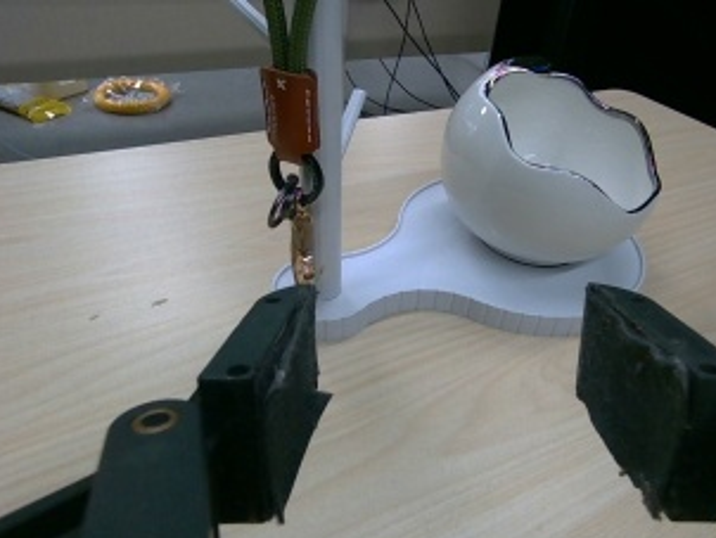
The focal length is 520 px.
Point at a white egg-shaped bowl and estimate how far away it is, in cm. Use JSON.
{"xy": [572, 181], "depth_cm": 25.8}
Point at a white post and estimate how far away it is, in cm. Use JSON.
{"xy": [325, 62], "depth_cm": 20.0}
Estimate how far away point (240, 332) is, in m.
0.082
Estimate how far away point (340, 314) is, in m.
0.276
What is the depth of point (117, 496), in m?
0.054
